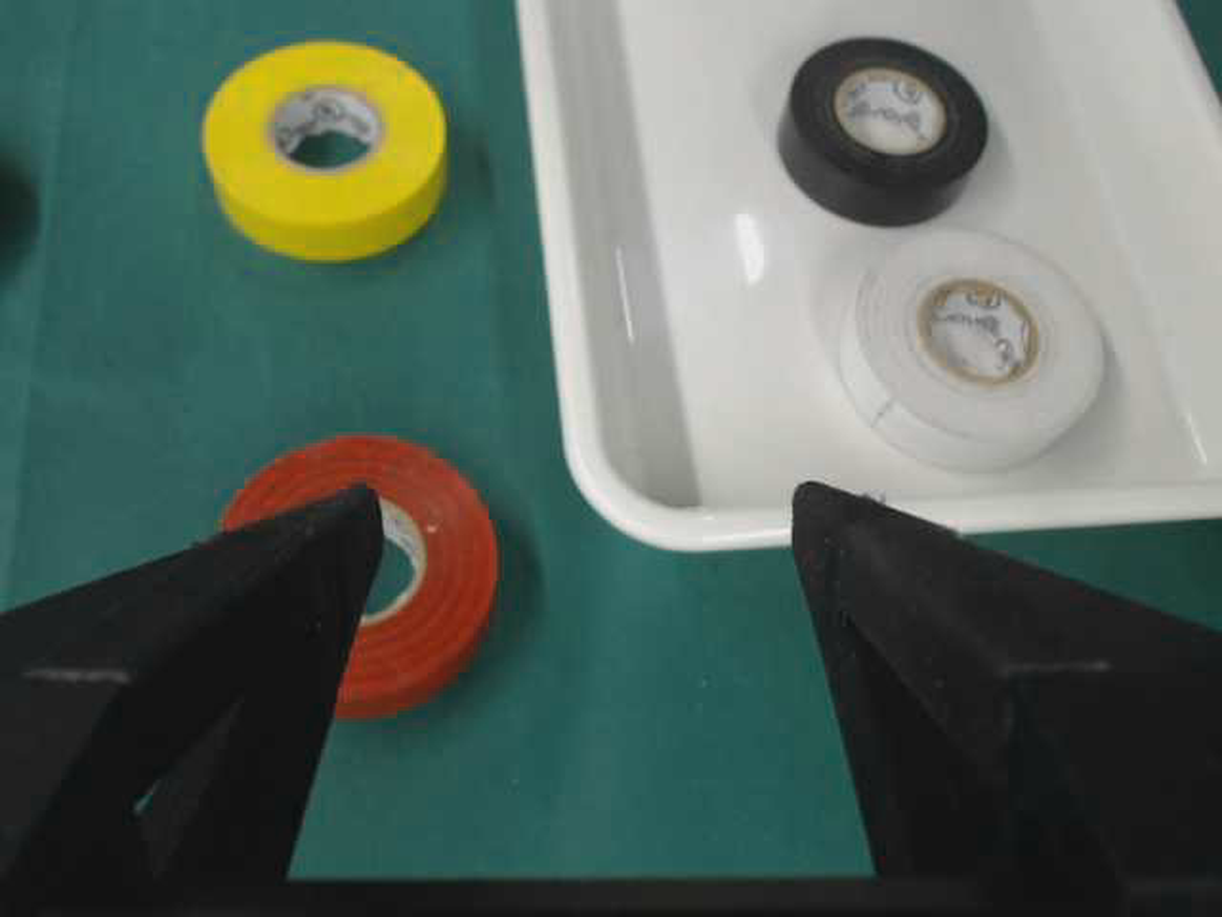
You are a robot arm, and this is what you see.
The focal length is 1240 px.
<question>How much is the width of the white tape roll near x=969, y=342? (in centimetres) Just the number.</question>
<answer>7.3</answer>
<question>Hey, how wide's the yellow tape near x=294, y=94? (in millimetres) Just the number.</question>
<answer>73</answer>
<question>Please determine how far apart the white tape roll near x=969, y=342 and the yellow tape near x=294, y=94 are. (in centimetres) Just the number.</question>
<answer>22.5</answer>
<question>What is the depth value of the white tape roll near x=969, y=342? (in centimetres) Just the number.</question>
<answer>37.5</answer>
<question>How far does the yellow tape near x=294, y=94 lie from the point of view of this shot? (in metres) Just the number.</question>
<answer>0.396</answer>
